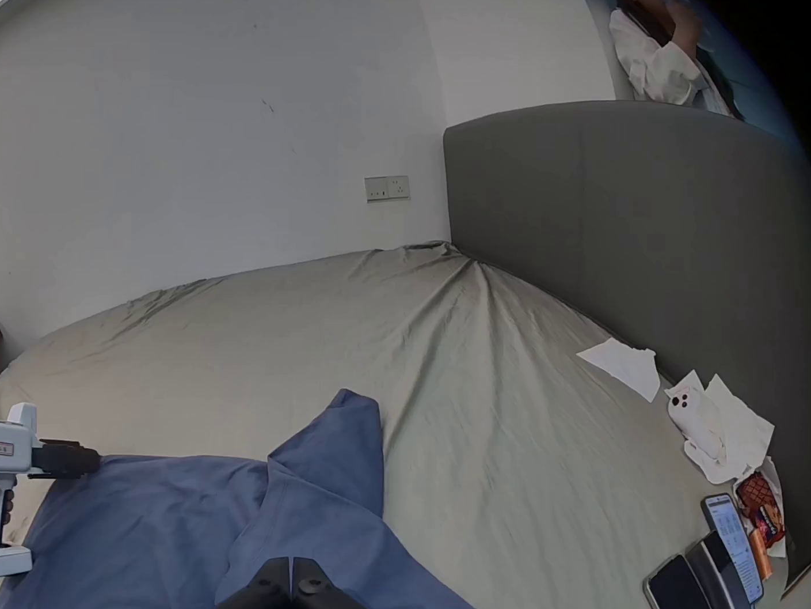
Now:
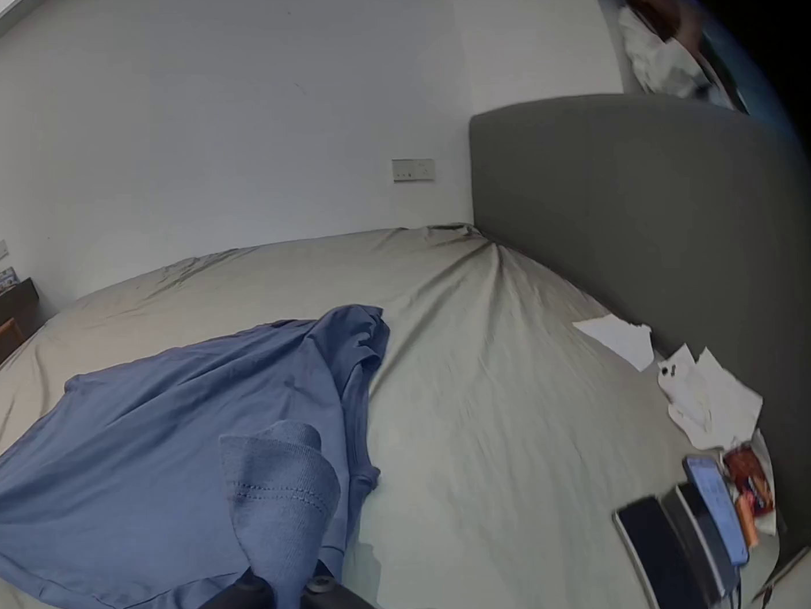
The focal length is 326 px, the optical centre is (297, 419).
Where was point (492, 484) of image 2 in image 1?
[527, 574]
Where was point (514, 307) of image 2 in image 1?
[515, 340]
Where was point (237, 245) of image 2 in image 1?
[205, 275]
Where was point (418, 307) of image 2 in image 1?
[413, 348]
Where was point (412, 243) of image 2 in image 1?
[392, 267]
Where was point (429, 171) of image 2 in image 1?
[403, 188]
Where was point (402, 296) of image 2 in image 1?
[392, 333]
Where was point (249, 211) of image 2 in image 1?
[217, 238]
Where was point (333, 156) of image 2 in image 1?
[304, 176]
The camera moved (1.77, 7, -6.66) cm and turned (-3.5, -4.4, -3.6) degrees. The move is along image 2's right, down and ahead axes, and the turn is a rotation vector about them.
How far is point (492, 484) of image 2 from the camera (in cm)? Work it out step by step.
In image 1: (527, 574)
Lens distortion: too large to triangulate
Depth by eye: about 27.6 cm
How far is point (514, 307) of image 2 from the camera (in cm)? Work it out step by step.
In image 1: (515, 340)
Lens distortion: too large to triangulate
Depth by eye: about 52.5 cm
